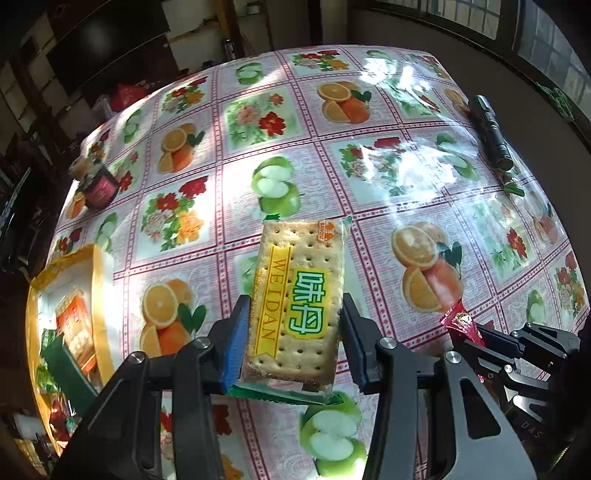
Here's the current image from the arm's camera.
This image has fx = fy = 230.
pixel <306, 409> → pixel <222, 115> length (centimetres) ... 35.5
closest to lens, pixel <301, 62> or pixel <159, 248> ... pixel <159, 248>
more remote of pixel <218, 257> and pixel <474, 149> ... pixel <474, 149>
pixel <306, 409> camera range (centimetres) ... 13.5
depth to pixel <228, 343> (centimetres) ... 7.7
